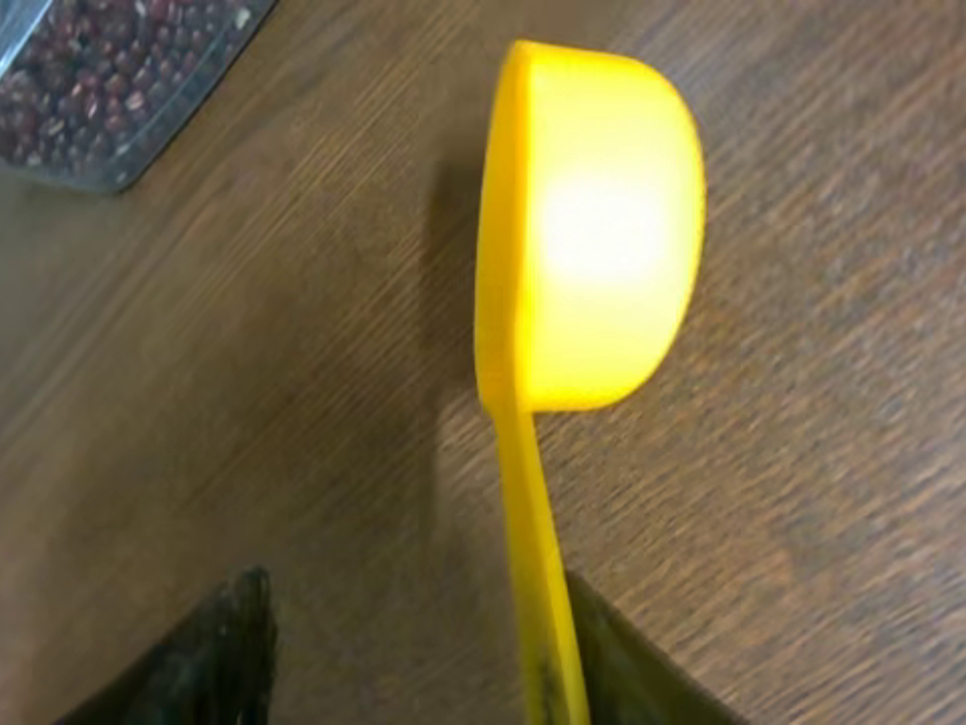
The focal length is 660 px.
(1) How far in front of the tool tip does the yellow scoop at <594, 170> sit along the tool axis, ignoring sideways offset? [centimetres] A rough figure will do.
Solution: 4 centimetres
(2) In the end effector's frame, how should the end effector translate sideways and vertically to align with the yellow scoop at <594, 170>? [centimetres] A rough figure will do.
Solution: 3 centimetres to the right and 6 centimetres up
